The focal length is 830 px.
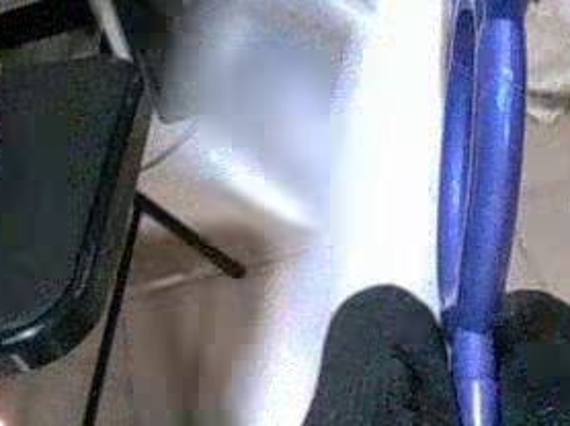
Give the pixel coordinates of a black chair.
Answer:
[7, 220]

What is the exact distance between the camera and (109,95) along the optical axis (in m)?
0.899

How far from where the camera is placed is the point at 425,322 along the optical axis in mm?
87

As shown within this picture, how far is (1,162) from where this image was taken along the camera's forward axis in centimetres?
84.8

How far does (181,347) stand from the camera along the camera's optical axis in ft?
3.551

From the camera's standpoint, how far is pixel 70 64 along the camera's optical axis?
94.4 centimetres

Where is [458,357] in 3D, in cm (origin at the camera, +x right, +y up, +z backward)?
(1.7, -1.4, -7.9)

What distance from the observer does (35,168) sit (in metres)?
0.835

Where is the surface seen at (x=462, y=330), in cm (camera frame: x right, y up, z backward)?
(1.8, -1.2, -8.2)

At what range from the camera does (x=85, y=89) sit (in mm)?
913

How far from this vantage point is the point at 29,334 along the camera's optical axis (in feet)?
2.241
